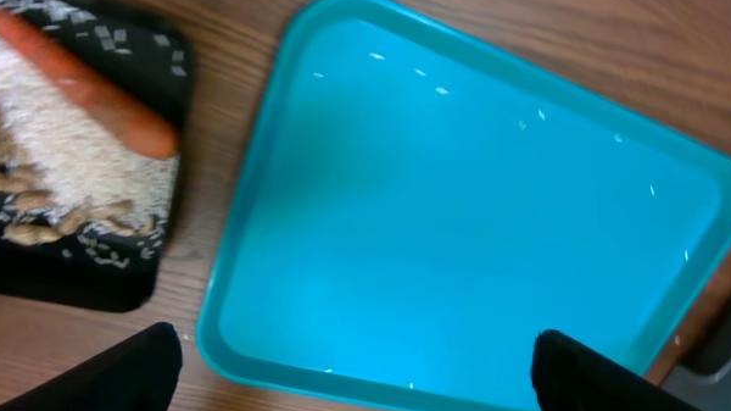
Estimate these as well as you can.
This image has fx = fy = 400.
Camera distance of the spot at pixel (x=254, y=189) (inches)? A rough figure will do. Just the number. 11
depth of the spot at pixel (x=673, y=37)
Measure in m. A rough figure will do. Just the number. 0.30
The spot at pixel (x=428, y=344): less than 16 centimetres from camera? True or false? false
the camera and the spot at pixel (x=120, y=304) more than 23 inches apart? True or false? false
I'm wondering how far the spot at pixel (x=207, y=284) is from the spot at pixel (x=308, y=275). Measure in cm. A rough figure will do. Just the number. 8
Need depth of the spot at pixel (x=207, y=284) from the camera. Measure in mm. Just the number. 299
